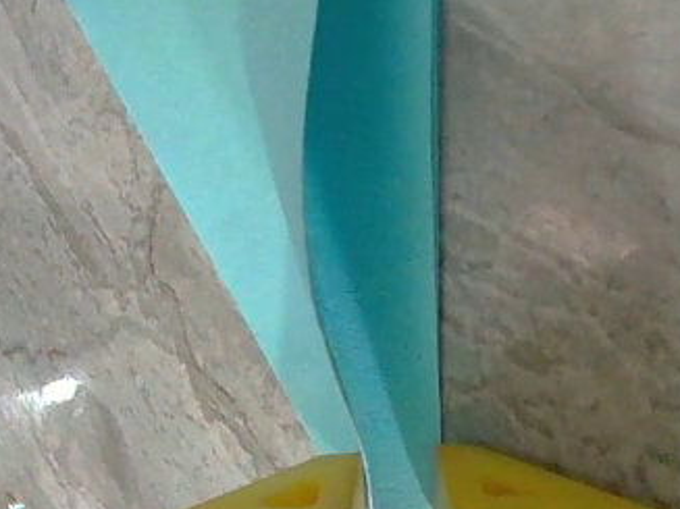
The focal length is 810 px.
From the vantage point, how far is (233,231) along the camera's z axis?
0.381 feet

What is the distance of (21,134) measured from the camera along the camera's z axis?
16.4cm

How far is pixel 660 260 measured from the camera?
0.228ft

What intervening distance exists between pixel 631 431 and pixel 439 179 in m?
0.03

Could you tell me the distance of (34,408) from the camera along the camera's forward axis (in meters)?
0.20

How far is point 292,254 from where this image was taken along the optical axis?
10.7cm

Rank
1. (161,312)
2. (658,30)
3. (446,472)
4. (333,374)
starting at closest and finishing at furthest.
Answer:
(658,30)
(446,472)
(333,374)
(161,312)

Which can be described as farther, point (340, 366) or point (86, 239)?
point (86, 239)

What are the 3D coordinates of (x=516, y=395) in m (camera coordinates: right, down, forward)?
(0.019, 0.015, 0.086)

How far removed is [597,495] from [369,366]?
0.03 m

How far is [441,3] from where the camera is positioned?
0.260 feet

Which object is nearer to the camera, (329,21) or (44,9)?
(329,21)

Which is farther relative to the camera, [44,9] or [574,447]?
[44,9]

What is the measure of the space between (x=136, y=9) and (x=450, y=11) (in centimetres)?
5.8

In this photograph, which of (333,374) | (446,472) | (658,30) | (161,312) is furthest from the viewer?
(161,312)

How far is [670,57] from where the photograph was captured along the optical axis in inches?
2.50

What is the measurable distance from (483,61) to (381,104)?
0.01 metres

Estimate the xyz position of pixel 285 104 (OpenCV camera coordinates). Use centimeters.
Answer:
(-0.7, -1.8, 9.9)

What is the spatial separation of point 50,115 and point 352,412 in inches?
3.36

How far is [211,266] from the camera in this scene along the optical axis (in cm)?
12.4

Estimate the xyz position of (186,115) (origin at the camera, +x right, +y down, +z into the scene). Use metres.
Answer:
(-0.022, -0.020, 0.117)

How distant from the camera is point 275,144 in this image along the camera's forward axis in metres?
0.10
